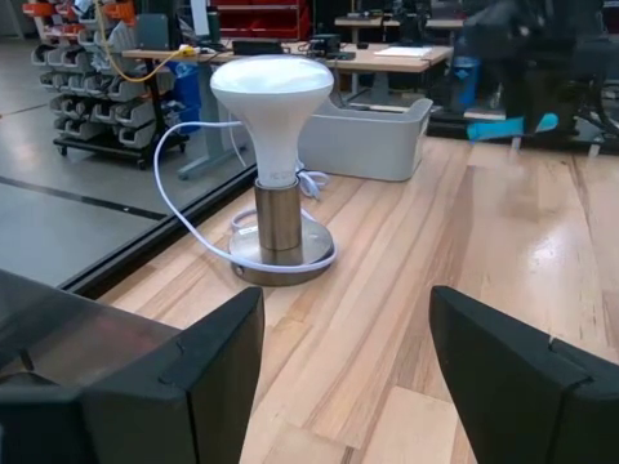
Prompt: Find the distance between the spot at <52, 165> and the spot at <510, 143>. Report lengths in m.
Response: Approximately 3.41 meters.

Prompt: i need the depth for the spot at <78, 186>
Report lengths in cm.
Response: Looks like 283 centimeters.

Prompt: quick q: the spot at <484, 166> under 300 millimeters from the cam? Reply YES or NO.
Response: NO

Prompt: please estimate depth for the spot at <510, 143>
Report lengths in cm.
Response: It's about 68 centimeters away.

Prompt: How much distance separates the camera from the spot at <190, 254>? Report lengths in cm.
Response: 41 centimeters.

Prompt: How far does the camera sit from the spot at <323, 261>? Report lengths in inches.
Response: Its depth is about 15 inches.

